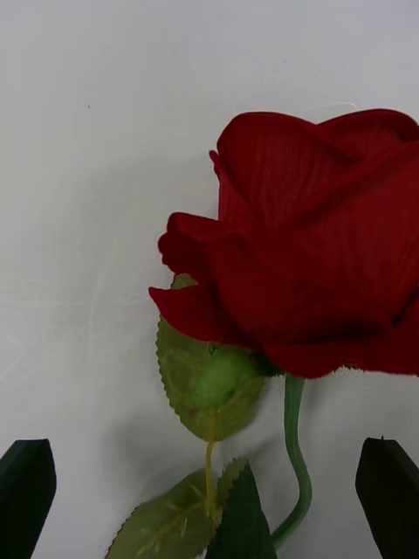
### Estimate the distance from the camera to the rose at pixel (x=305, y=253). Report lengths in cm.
7.2

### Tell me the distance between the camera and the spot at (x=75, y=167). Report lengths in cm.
14.1

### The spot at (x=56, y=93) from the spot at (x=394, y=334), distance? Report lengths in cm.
15.4

